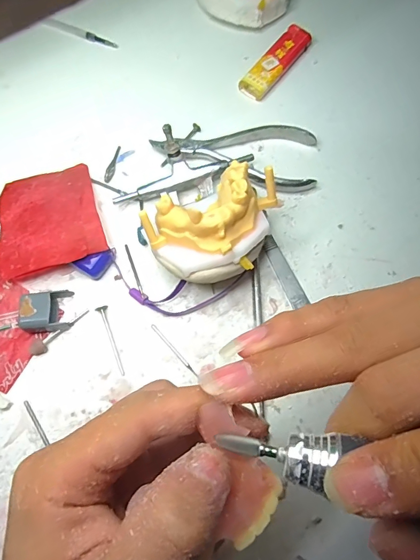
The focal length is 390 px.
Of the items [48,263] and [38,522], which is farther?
[48,263]

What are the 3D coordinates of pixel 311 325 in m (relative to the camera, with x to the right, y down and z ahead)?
(0.035, 0.016, 0.134)

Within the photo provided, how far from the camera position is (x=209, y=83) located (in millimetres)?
319

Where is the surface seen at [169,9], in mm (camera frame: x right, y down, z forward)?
(-34, -229, 332)

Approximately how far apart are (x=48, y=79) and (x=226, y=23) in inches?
6.13

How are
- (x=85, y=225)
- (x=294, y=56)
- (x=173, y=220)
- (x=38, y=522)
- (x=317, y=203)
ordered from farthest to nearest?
(x=294, y=56) → (x=317, y=203) → (x=85, y=225) → (x=173, y=220) → (x=38, y=522)

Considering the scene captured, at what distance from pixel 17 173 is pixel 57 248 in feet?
0.27

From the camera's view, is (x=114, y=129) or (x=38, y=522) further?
(x=114, y=129)

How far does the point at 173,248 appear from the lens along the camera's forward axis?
22.8 centimetres

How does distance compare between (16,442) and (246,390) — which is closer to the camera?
(246,390)

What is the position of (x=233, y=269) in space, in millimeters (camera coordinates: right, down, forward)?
(14, -6, 223)

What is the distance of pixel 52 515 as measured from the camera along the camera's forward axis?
0.387 feet

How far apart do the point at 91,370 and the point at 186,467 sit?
5.37 inches

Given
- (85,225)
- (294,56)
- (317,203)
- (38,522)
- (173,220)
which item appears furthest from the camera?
(294,56)

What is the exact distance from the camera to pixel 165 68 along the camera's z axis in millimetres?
326

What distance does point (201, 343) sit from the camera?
0.25 meters

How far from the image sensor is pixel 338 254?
0.27 metres

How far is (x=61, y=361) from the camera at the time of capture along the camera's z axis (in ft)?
0.80

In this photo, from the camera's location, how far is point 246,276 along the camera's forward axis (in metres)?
0.26

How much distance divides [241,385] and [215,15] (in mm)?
331

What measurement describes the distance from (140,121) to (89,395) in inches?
8.13

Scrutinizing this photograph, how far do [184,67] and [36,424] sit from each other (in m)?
0.29

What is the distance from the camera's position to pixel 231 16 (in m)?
0.33
